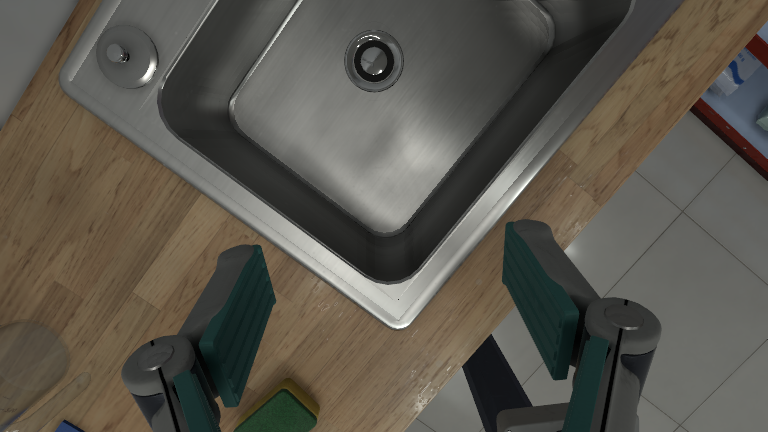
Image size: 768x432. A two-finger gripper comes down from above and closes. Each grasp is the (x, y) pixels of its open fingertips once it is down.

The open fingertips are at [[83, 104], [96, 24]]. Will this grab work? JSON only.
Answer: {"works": false, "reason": "slips"}

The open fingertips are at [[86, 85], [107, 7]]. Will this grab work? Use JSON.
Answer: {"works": false, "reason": "slips"}

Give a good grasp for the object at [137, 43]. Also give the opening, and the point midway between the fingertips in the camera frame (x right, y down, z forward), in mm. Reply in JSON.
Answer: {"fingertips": [[121, 97], [137, 17]], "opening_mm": 90, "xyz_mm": [-287, -178, 459]}

